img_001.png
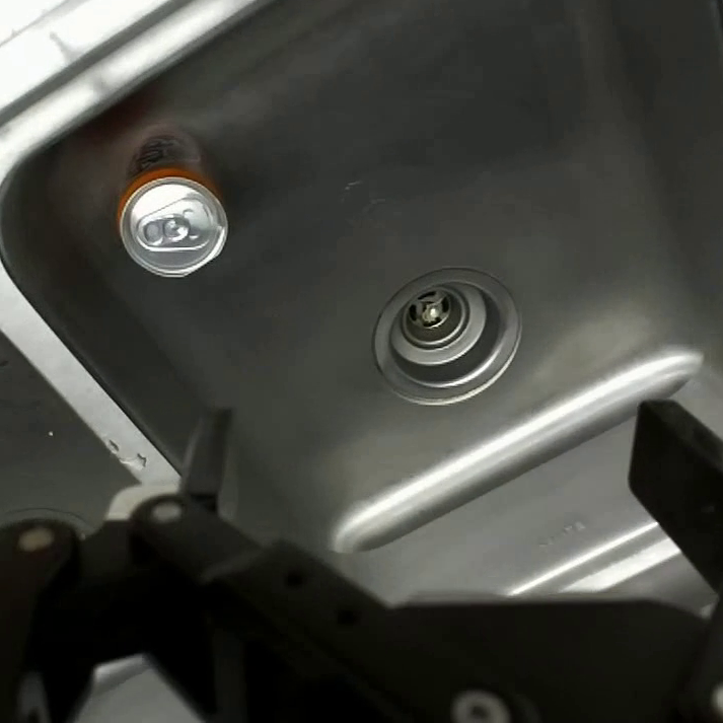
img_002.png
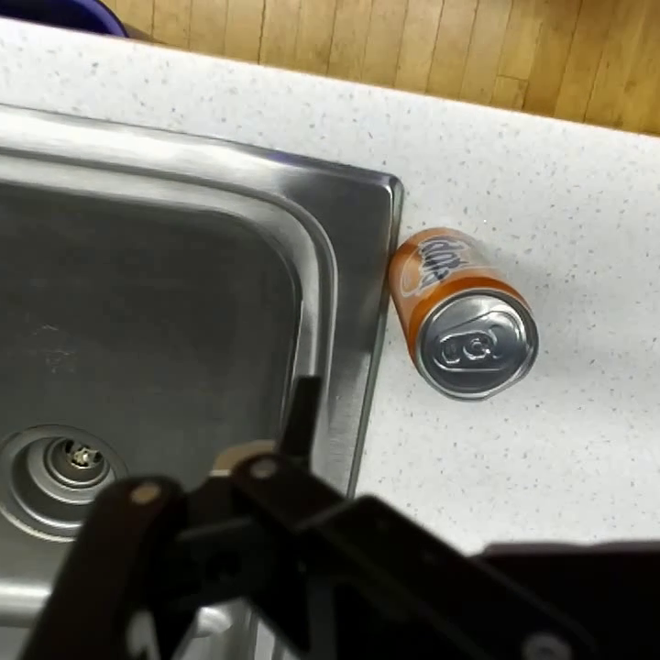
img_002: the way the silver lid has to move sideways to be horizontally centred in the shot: left.
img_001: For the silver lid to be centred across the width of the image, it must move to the right.
